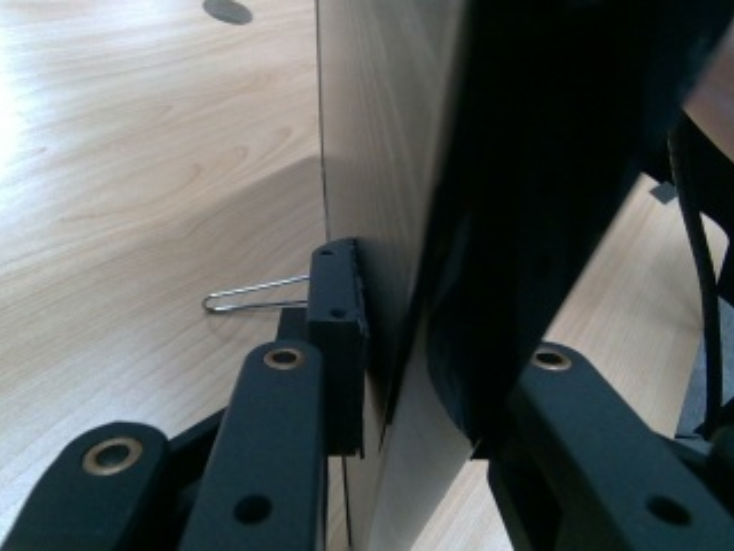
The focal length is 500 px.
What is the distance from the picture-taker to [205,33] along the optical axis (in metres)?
0.441

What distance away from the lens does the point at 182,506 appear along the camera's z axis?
0.205 ft

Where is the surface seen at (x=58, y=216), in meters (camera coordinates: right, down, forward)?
(-0.176, -0.033, 0.272)

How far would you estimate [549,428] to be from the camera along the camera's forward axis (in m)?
0.065

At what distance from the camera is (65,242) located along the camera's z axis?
0.264 metres

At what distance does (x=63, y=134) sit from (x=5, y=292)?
0.415 feet

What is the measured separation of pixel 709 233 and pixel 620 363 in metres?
0.252

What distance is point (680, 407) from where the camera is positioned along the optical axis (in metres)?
0.358

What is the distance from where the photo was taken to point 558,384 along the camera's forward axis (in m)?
0.074

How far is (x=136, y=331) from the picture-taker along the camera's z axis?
24.8 centimetres

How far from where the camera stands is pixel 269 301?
288 mm

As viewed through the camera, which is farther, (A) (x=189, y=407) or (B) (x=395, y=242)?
(A) (x=189, y=407)

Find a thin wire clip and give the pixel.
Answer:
(251,301)

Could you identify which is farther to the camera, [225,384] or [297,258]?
[297,258]

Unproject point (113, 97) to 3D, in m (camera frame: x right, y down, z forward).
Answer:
(-0.184, -0.129, 0.347)

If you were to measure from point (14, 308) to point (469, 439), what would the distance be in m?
0.244

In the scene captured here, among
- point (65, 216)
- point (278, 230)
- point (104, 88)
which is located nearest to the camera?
point (65, 216)

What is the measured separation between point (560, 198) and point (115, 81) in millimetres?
398
